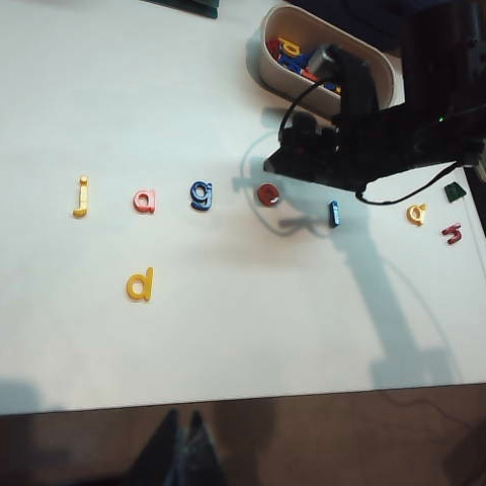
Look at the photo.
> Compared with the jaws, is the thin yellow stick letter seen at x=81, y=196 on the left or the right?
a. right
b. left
b.
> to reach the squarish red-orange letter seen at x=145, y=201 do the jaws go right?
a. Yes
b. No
b.
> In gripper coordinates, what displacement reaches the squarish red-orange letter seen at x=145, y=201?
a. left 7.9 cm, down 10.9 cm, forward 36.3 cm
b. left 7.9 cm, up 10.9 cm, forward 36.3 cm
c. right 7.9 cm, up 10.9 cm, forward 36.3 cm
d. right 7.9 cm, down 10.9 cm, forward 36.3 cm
a.
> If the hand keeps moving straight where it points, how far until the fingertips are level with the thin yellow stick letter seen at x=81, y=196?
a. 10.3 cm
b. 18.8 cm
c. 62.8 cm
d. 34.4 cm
d.
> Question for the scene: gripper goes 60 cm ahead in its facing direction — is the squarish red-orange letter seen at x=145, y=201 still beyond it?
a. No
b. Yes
a.
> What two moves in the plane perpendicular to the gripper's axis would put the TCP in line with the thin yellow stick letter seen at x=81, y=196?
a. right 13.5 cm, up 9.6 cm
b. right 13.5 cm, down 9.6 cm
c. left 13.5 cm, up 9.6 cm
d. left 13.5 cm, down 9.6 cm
d.
